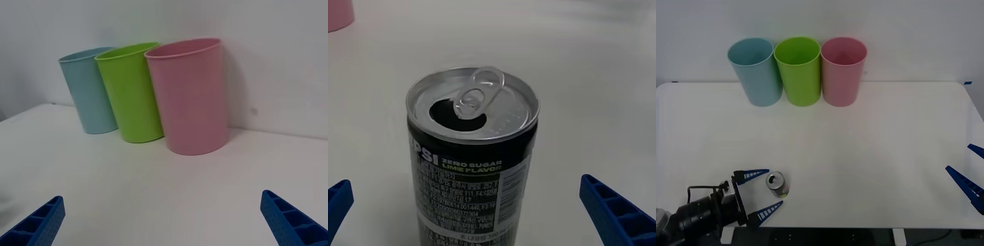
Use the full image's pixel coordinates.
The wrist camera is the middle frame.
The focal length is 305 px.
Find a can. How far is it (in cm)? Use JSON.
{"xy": [472, 176], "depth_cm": 10.9}
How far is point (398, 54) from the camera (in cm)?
39.5
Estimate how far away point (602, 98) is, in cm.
31.7
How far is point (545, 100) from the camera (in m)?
0.310
